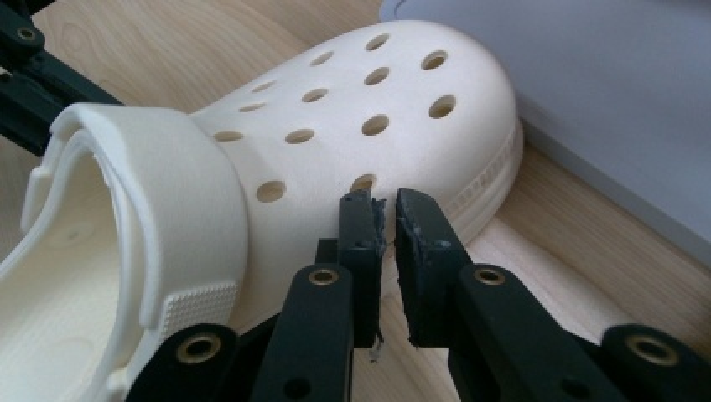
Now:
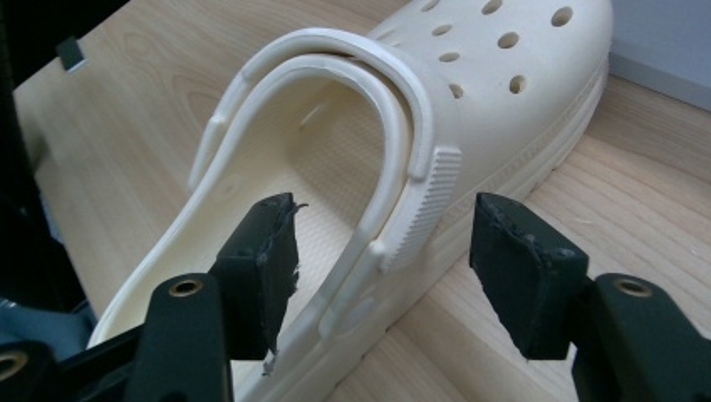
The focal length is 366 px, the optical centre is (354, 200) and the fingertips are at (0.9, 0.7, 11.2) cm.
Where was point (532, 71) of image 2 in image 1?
[387, 170]
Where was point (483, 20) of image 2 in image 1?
[361, 93]
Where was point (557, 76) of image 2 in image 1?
[417, 179]
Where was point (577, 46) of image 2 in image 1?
[452, 145]
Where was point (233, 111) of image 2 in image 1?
[55, 166]
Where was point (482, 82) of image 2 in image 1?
[316, 180]
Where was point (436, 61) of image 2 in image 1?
[281, 141]
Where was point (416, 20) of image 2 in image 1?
[298, 76]
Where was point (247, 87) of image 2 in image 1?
[61, 145]
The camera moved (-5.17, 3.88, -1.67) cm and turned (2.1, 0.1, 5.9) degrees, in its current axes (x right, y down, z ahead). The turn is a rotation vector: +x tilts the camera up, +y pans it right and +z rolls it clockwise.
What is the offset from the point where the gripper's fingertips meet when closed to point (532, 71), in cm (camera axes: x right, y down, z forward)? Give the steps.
In image 1: (387, 170)
Lens distortion: small
Corrected for the turn = (387, 170) rotated by (-2.1, -0.1, -5.9) degrees = (384, 180)
Parallax in x = 384 - 532 = -148 px
Pixels from centre = 384 - 354 = 30 px
Depth = (focal length · move right - pixels from centre · move ahead) / parallax = (366 · (-5.17) - 30 · (-1.67)) / (-148) = (-1892.22 - (-50.1)) / (-148) = -1842.12 / (-148) = 12.4 cm
Right of the camera = (x - centre x) · depth / focal length = (532 - 354) · 12.4 / 366 = 6.0 cm
Down from the camera = (y - centre y) · depth / focal length = (71 - 200) · 12.4 / 366 = -4.4 cm
From the fingertips = (right, down, depth) - fingertips = (6.0, -4.4, 12.4) - (0.9, 0.7, 11.2) = (5.1, -5.1, 1.2) cm
Between the fingers? no
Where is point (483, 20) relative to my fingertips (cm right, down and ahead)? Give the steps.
In image 1: (361, 93)
Lens distortion: small
Corrected for the turn = (361, 93) rotated by (-2.1, -0.1, -5.9) degrees = (350, 107)
Parallax in x = 350 - 483 = -133 px
Pixels from centre = 350 - 354 = -4 px
Depth = (focal length · move right - pixels from centre · move ahead) / parallax = (366 · (-5.17) - (-4) · (-1.67)) / (-133) = (-1892.22 - 6.68) / (-133) = -1898.9 / (-133) = 14.3 cm
Right of the camera = (x - centre x) · depth / focal length = (483 - 354) · 14.3 / 366 = 5.0 cm
Down from the camera = (y - centre y) · depth / focal length = (20 - 200) · 14.3 / 366 = -7.0 cm
From the fingertips = (right, down, depth) - fingertips = (5.0, -7.0, 14.3) - (0.9, 0.7, 11.2) = (4.1, -7.7, 3.1) cm
Between the fingers? no
